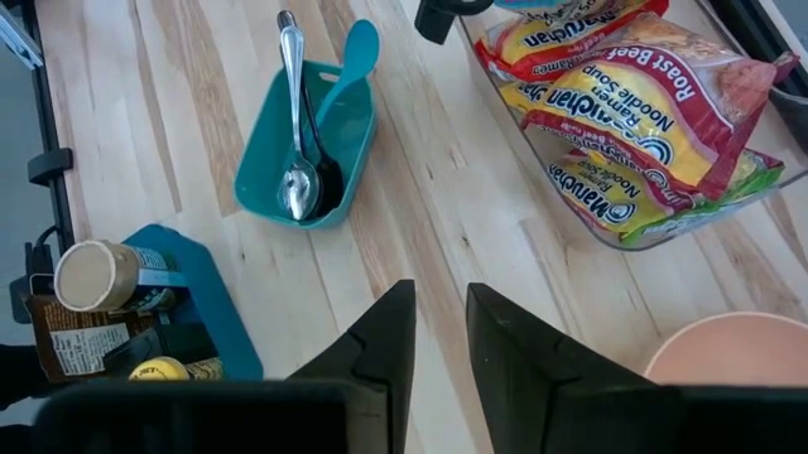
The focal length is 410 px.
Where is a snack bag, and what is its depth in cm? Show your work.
Pixel: (658, 101)
Edges: (579, 64), (748, 138)
Apparent size = sqrt((748 - 579)^2 + (138 - 64)^2) = 184 px
Actual size ≈ 11.1 cm
Depth = focal length * actual size / apparent size = 410 * 11.1 / 184 = 24.7 cm
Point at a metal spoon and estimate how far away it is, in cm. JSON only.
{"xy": [298, 191], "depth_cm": 40.4}
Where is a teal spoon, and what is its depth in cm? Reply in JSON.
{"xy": [360, 56], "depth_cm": 36.2}
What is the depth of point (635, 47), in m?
0.27
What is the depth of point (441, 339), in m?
0.38
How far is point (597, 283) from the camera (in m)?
0.36
